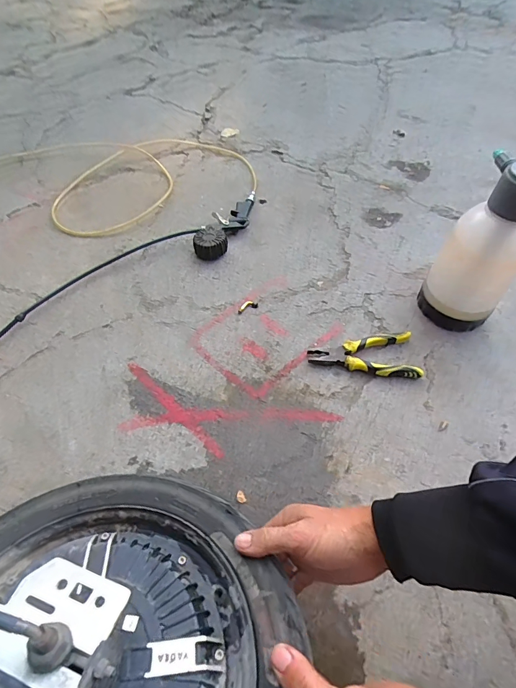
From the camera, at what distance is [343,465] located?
1.869 feet

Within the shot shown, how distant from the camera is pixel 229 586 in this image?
0.345 m

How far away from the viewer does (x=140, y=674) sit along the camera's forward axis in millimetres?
285

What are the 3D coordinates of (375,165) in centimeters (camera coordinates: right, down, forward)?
(32.1, -48.7, 105.1)

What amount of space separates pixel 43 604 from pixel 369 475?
1.405 ft

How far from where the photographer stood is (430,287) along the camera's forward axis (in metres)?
0.690

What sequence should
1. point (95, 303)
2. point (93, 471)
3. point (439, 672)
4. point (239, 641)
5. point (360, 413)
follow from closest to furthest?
point (239, 641) < point (439, 672) < point (93, 471) < point (360, 413) < point (95, 303)

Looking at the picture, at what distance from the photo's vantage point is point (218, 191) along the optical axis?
0.968 m

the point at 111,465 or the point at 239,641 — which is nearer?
the point at 239,641

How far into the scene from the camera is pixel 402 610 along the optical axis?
472mm

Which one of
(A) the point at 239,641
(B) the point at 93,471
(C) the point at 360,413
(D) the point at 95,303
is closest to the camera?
(A) the point at 239,641

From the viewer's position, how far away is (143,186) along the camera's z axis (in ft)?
3.312

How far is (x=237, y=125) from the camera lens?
120.2 centimetres

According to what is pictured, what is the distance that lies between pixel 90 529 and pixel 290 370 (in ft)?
1.264

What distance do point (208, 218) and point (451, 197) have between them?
607 mm

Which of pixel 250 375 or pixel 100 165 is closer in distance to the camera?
pixel 250 375

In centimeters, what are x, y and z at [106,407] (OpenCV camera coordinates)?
(-24.5, 10.3, 62.5)

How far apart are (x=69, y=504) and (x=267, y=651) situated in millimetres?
235

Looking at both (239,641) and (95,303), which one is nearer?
(239,641)

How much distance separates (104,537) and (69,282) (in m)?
0.563

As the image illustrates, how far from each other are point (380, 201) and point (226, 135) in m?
0.526

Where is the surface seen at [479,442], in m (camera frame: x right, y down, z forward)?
(0.341, 0.152, 0.592)

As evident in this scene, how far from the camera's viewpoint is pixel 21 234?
2.914 feet
